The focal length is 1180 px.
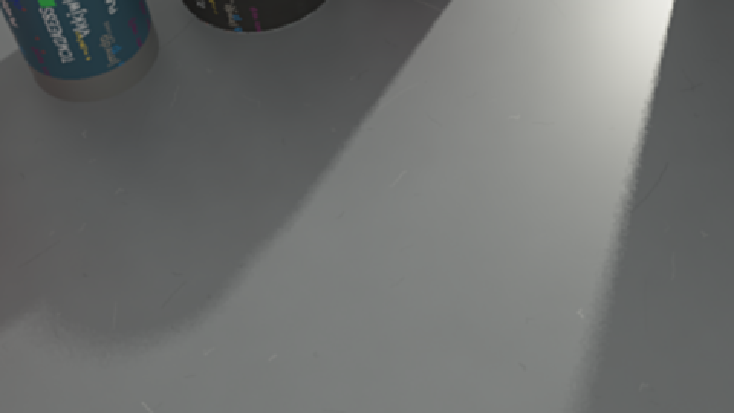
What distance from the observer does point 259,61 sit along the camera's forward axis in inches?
20.23

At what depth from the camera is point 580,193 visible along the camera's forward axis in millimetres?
459

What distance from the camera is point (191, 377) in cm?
42.9

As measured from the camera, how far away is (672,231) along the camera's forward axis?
1.460 ft

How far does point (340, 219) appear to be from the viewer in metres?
0.462

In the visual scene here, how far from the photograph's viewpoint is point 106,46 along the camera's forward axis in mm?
488
